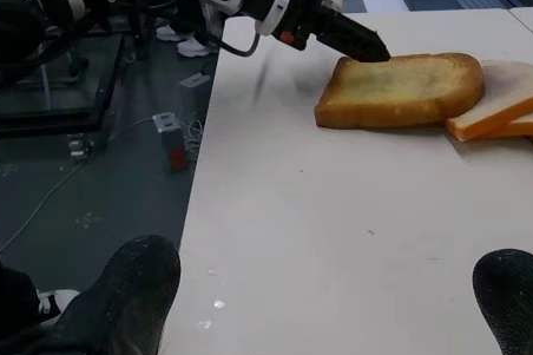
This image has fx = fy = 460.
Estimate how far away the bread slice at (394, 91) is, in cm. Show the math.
True size ≈ 13.5 cm
Opposite edges: (323, 95), (482, 87)
Apparent size = sqrt((482 - 323)^2 + (95 - 87)^2) = 159 px
Distance from the camera = focal length * true size / apparent size = 460 * 13.5 / 159 = 39.1 cm
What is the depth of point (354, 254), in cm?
29.7
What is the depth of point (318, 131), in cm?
40.5
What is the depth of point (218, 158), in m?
0.383
